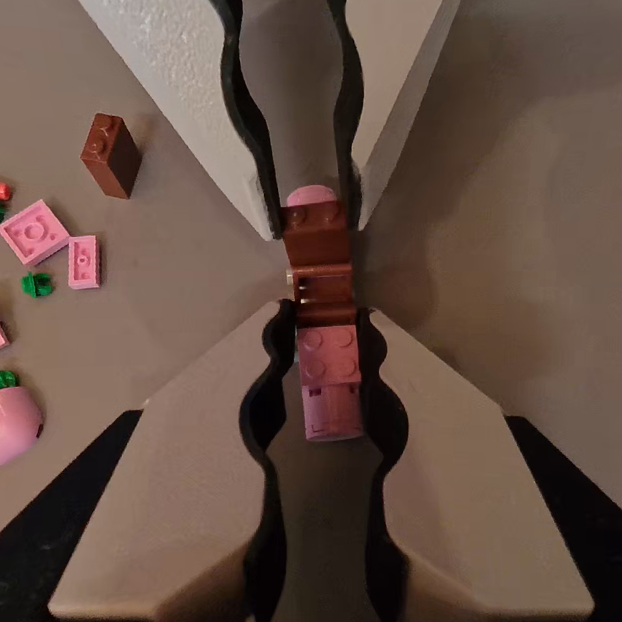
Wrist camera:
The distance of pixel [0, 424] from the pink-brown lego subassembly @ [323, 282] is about 0.095 m.
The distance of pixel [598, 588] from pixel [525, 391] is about 0.098 m.
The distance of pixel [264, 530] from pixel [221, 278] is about 0.107 m.
